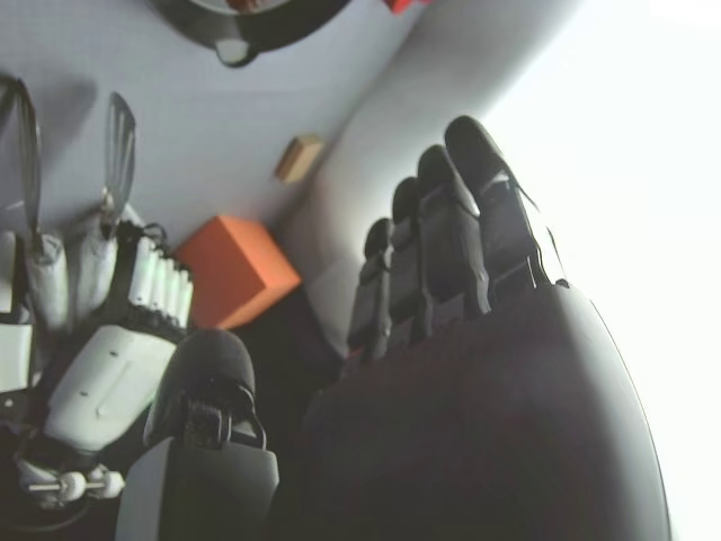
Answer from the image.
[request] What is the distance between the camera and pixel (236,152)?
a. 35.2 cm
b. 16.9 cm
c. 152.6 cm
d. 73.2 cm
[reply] a
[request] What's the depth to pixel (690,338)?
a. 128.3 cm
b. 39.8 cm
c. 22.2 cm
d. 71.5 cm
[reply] b
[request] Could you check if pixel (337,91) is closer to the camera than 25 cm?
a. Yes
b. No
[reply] b
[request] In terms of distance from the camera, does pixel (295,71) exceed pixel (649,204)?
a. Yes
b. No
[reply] b
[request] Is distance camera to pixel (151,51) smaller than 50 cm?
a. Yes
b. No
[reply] a
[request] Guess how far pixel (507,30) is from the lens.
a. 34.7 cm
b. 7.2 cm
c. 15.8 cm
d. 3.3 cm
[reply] a
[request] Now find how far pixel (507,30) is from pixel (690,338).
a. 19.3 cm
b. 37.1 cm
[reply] b
